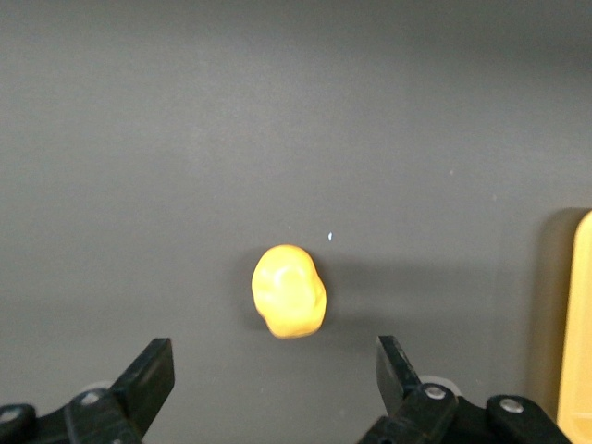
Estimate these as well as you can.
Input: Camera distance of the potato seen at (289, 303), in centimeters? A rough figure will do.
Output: The depth is 33 cm.
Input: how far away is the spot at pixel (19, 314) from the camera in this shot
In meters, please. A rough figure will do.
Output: I'd estimate 0.38 m.
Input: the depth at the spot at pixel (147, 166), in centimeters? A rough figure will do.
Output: That's 36 cm.
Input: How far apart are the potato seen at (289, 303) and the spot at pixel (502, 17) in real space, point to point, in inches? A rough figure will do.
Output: Just about 14 in.
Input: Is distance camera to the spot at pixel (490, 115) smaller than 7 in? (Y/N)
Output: N
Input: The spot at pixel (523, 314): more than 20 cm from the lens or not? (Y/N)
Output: Y
